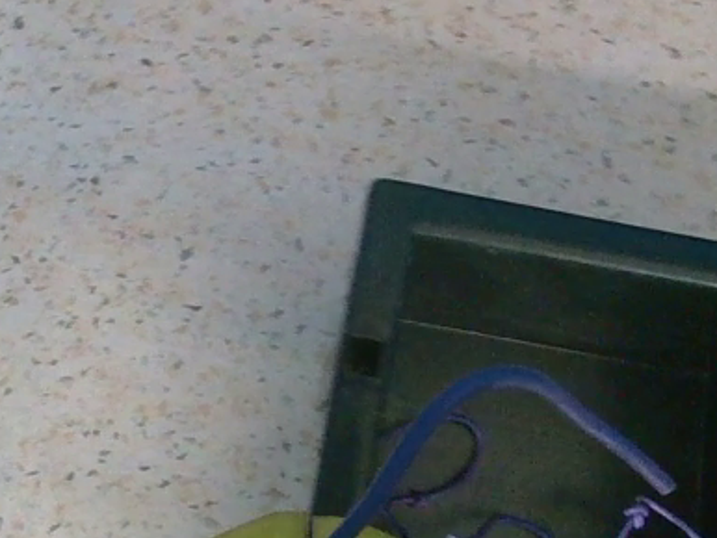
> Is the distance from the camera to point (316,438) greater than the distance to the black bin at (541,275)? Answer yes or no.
Yes
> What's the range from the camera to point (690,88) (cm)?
Maybe 24.2 cm.
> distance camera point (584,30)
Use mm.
Point (584,30) sits about 244 mm away.
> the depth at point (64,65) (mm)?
About 226 mm.
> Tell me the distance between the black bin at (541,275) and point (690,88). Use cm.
Roughly 12.8 cm in a straight line.
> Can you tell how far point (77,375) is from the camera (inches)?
Its depth is about 7.9 in.
